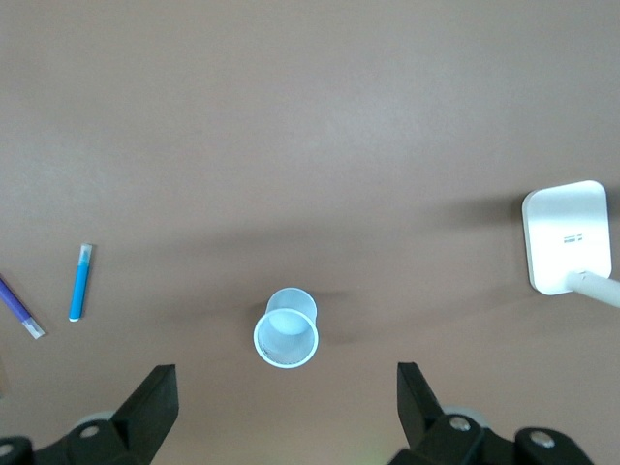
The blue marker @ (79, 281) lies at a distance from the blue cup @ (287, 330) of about 34.5 centimeters.
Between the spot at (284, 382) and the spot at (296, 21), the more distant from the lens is the spot at (284, 382).
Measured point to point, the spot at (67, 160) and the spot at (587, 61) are 79.4 centimeters apart.
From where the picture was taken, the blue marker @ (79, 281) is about 60.2 centimeters away.
